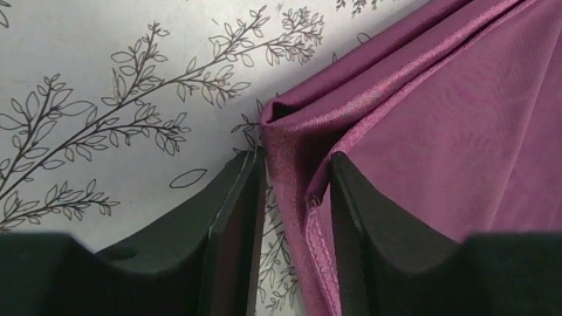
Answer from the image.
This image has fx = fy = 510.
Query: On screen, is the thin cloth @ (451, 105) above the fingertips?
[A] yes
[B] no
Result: [A]
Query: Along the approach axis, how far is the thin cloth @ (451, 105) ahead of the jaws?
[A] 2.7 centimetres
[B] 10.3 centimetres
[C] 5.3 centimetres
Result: [C]
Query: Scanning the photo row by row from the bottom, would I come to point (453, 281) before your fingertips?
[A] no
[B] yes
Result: [B]
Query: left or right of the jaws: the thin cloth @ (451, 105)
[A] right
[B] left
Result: [A]
